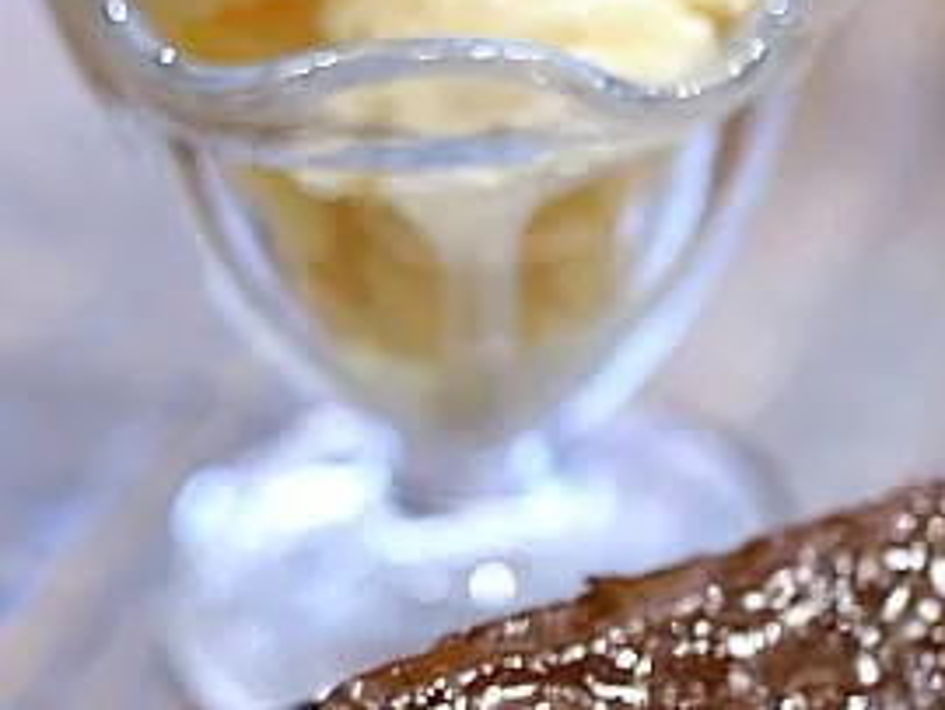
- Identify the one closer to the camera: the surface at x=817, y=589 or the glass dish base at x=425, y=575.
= surface at x=817, y=589
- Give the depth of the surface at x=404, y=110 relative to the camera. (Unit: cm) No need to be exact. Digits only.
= 43
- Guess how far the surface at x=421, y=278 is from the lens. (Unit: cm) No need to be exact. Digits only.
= 45
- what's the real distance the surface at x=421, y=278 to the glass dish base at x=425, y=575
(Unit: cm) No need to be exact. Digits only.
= 5
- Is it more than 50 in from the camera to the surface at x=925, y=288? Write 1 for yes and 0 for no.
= 0
